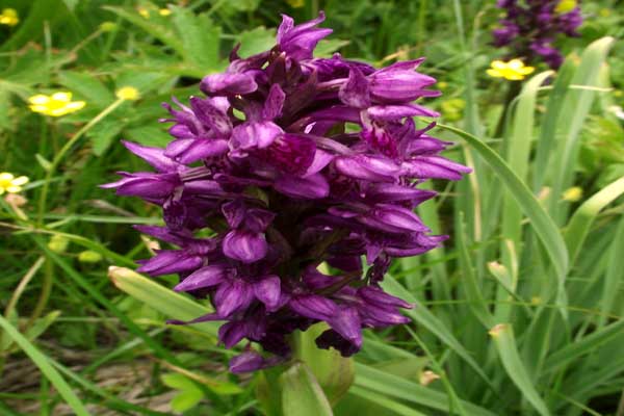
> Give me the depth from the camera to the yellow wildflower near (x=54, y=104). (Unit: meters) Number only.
0.389
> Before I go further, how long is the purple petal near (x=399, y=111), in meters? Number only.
0.016
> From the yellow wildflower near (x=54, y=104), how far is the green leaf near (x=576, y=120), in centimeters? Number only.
17.5
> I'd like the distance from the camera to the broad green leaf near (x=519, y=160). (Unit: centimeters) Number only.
38.9
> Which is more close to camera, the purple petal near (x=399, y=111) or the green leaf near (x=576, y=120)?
purple petal
